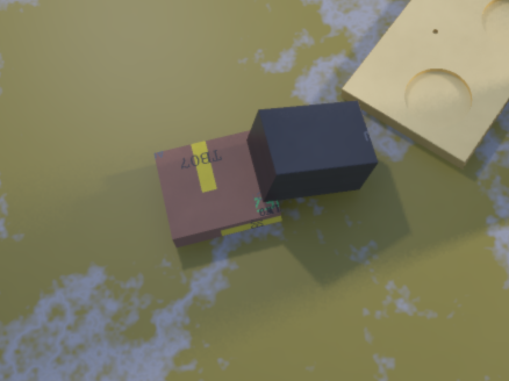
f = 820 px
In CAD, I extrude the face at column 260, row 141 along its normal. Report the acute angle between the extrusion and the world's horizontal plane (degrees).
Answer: 17
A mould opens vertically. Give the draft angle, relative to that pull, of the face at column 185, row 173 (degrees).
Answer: 90
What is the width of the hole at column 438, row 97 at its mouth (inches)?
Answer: 2
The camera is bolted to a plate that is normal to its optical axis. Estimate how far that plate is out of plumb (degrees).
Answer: 66
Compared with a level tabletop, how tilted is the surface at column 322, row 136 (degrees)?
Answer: 16
